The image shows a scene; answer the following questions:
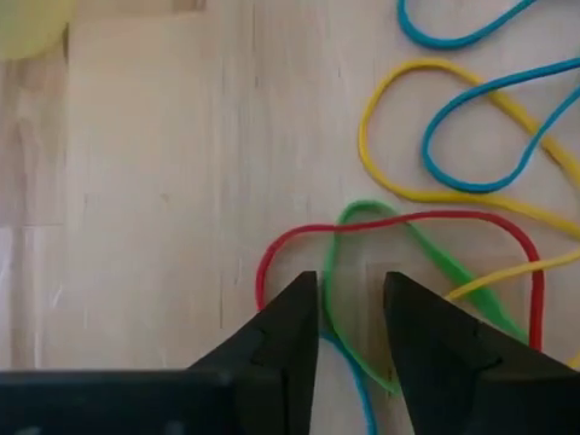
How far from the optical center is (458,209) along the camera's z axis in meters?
0.11

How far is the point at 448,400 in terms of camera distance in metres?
0.07

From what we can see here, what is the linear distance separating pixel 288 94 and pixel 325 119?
1.3 cm

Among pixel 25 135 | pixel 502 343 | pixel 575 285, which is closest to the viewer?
pixel 502 343

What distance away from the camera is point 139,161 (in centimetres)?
11.9

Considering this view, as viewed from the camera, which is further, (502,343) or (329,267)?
(329,267)

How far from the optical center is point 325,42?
0.383 ft

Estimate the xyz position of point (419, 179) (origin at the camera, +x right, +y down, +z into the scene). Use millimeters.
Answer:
(37, -11, 109)

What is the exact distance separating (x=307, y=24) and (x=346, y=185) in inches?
1.99

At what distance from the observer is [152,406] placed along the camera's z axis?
0.04 metres

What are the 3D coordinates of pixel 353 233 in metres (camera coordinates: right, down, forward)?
(0.018, 0.005, 0.110)

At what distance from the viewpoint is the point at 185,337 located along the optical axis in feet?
0.37

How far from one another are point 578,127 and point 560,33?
0.03m

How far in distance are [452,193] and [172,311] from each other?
0.09m

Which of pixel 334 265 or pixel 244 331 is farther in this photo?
pixel 334 265

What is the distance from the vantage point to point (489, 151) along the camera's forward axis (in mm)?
108

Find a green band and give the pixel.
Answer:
(343, 290)

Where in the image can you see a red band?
(447, 215)

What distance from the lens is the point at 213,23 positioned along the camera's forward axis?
0.12m
